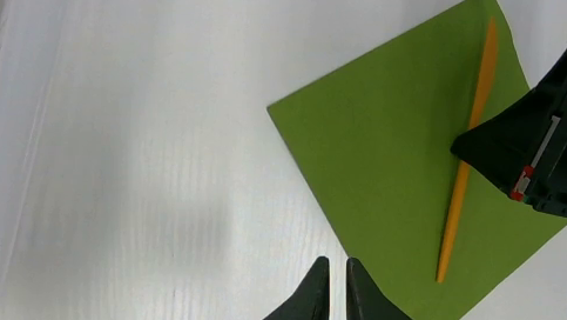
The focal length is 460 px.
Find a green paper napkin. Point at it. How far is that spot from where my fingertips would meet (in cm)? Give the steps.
Where the fingertips would meet: at (335, 271), depth ≈ 14.9 cm
Green paper napkin: at (370, 130), depth ≈ 30.2 cm
Forward = object depth − fingertip depth = 30.2 − 14.9 = 15.3 cm
Right of the fingertips ≈ 1.9 cm
Down from the fingertips ≈ -7.3 cm
Distance = √(forward² + right² + down²) = √(15.3² + 1.9² + (-7.3)²) = 17.1 cm
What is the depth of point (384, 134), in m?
0.31
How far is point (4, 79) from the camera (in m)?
0.22
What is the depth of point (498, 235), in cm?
35.7
